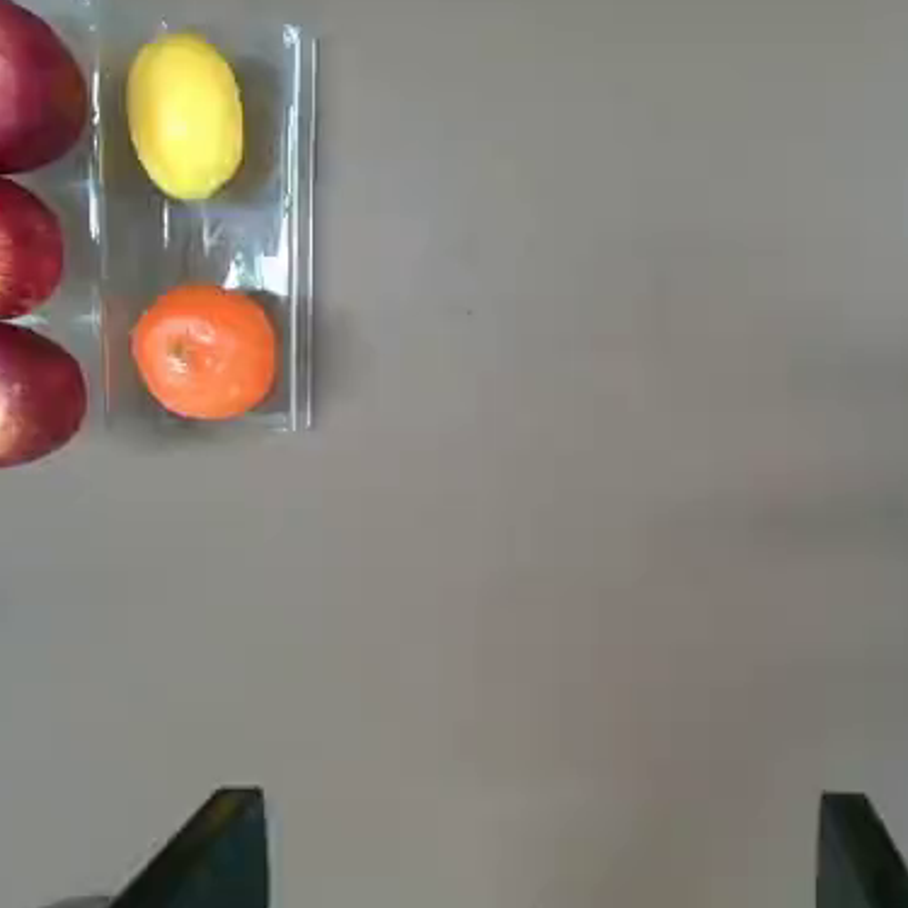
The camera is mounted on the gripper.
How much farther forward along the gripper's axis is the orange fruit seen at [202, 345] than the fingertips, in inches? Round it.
14 in

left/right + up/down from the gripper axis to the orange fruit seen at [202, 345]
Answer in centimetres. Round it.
left by 21 cm; up by 9 cm

